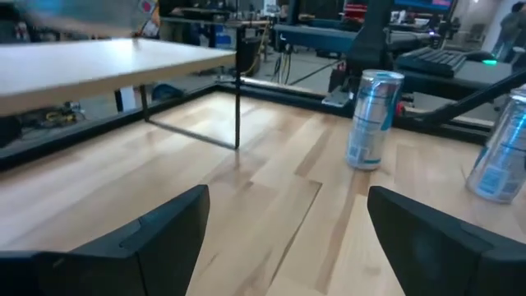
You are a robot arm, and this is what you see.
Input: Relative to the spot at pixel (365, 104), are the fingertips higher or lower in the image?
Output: lower
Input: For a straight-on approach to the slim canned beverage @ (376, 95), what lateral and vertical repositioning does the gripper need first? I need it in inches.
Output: 5.2 in right, 0.2 in up
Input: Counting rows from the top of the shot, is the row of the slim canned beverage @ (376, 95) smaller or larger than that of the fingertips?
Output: smaller
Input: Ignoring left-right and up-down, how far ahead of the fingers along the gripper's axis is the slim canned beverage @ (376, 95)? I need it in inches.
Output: 9.7 in
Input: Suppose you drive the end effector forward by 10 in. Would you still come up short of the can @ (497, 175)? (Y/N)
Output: N
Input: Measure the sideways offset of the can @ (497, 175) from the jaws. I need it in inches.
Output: 10.8 in right
